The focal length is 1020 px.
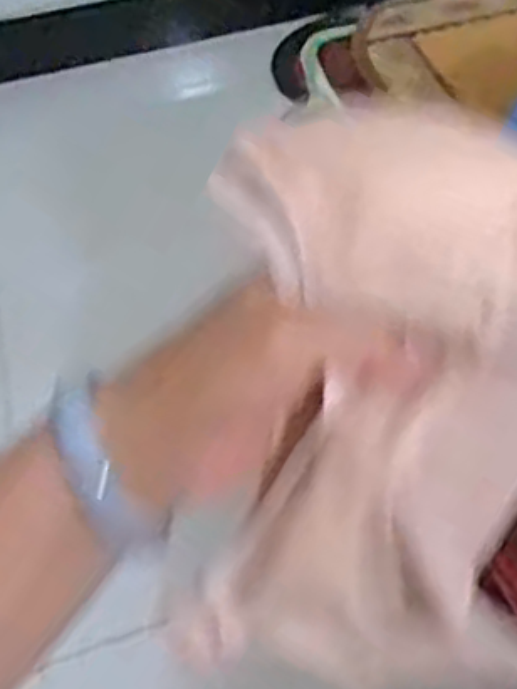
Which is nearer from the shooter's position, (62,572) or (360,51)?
(62,572)

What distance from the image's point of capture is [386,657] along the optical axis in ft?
1.311

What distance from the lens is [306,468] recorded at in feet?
1.219

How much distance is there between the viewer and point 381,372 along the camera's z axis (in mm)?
359

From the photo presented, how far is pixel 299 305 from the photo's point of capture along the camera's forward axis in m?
0.353

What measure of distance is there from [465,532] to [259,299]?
0.105 m

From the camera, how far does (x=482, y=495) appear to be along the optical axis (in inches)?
13.82

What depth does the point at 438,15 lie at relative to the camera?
846 millimetres

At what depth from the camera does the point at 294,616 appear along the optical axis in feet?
1.285

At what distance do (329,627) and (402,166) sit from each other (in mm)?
174

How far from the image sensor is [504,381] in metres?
0.348

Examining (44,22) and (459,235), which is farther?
(44,22)

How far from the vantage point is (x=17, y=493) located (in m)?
0.378

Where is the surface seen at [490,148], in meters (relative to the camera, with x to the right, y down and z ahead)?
(0.079, -0.066, 0.336)

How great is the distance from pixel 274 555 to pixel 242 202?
0.127 m

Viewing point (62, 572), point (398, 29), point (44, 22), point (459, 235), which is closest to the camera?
point (459, 235)

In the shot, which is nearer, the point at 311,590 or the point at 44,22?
the point at 311,590

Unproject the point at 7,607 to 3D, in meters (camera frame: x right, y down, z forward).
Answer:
(-0.087, 0.091, 0.385)

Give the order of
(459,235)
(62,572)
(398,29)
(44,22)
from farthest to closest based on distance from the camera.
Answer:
(44,22) → (398,29) → (62,572) → (459,235)

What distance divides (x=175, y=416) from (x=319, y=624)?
0.099 meters

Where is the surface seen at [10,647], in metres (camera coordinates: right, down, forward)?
(-0.086, 0.105, 0.388)

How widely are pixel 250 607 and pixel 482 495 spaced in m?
0.096

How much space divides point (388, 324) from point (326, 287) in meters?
0.025
